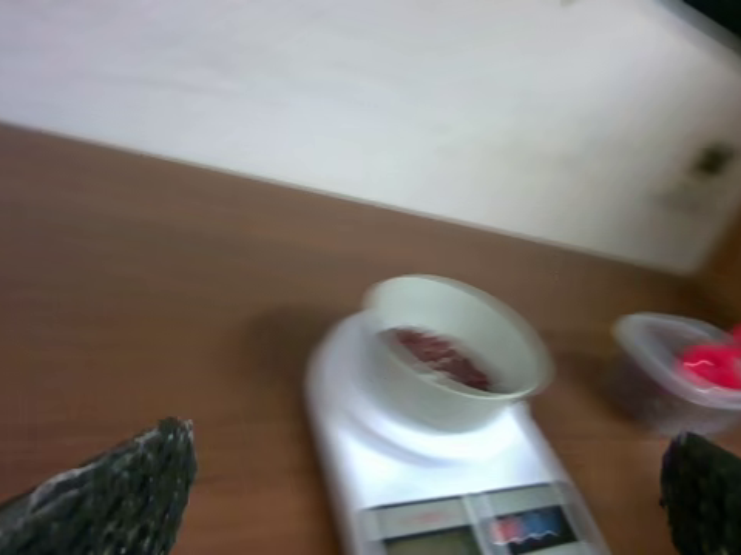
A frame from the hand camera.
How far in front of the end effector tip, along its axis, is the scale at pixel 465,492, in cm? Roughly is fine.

14 centimetres

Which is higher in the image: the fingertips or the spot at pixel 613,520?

the fingertips

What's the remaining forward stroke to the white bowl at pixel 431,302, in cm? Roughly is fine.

26 centimetres

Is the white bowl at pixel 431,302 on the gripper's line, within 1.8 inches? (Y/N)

N

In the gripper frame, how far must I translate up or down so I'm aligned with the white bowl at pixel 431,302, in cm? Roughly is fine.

11 centimetres down

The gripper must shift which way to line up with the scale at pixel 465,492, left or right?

right

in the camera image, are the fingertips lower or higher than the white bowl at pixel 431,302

lower

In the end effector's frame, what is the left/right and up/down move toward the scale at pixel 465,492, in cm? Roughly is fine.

2 centimetres right, 17 centimetres down

